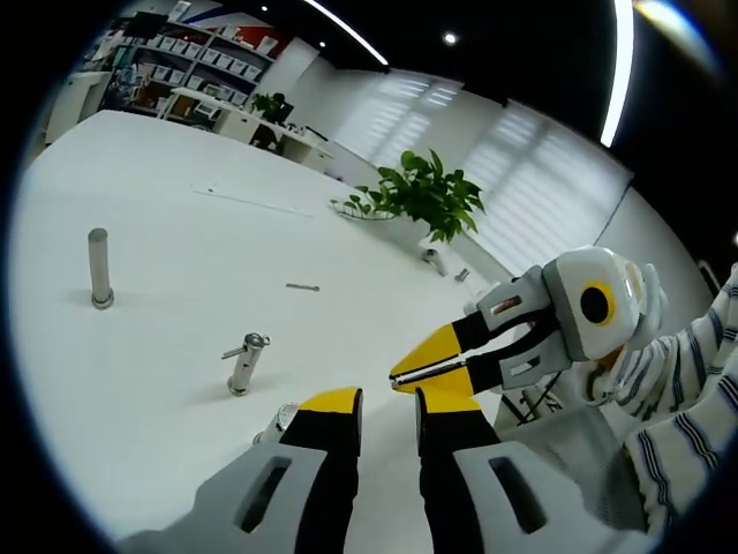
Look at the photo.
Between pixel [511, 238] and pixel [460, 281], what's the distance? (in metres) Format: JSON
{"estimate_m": 1.48}
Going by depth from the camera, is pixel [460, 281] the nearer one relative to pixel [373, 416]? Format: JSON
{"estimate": false}
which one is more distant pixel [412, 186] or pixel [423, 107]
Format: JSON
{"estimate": "pixel [423, 107]"}
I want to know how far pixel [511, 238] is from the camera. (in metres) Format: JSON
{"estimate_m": 2.14}
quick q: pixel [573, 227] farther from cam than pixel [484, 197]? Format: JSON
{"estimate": false}
